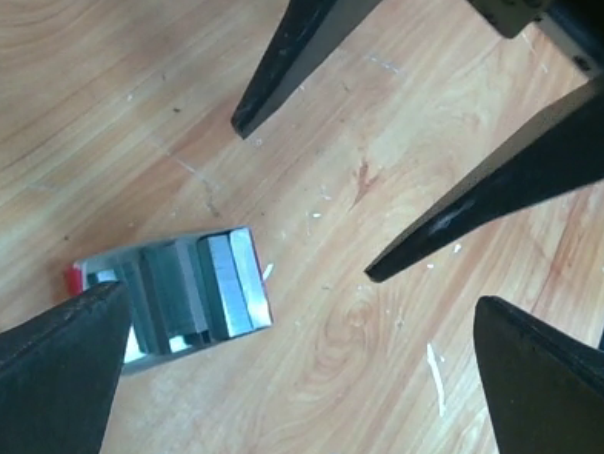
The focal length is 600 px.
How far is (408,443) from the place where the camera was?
267 mm

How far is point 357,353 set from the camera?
25.9cm

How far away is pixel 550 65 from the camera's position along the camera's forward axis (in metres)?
0.438

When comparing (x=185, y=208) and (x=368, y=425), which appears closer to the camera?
(x=185, y=208)

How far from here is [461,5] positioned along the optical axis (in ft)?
1.234

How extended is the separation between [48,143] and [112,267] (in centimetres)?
4.5

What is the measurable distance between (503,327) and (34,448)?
3.65 inches

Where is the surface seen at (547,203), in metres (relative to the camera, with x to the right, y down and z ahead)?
(0.161, -0.015, 0.391)

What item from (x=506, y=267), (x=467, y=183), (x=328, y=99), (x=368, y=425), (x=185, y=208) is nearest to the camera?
(x=467, y=183)

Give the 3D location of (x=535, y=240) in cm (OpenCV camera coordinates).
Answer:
(14.5, 0.9, 37.1)

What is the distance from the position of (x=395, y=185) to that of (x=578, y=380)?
212 mm

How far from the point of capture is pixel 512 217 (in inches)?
14.20

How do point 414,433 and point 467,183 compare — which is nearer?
point 467,183

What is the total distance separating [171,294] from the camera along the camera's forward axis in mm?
201

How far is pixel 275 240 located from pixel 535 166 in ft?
0.418

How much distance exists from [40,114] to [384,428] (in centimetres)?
18.5

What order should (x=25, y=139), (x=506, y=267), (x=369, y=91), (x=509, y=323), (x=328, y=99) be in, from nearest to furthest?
(x=509, y=323)
(x=25, y=139)
(x=328, y=99)
(x=369, y=91)
(x=506, y=267)

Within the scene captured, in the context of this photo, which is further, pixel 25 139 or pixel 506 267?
pixel 506 267

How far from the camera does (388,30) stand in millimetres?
323

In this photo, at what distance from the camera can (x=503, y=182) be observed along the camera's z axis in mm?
141

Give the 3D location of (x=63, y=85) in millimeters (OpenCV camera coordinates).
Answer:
(-81, -48, 202)

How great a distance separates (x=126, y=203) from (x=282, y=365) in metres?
0.085

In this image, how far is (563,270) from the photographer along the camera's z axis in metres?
0.386
